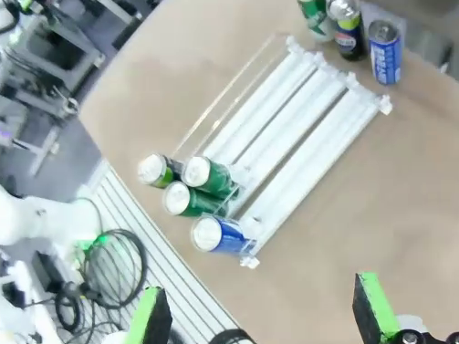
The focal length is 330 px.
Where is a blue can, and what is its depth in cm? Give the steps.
Location: (214, 234)
Endpoints: (222, 252), (225, 219)
Size in pixels = sqrt((225 - 222)**2 + (252 - 219)**2) = 33 px
Real size ~ 4.8 cm
Distance = focal length * real size / size in pixels = 330 * 4.8 / 33 = 48.0 cm
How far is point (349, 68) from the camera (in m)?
0.586
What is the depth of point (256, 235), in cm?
56.5
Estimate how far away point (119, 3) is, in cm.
221.5
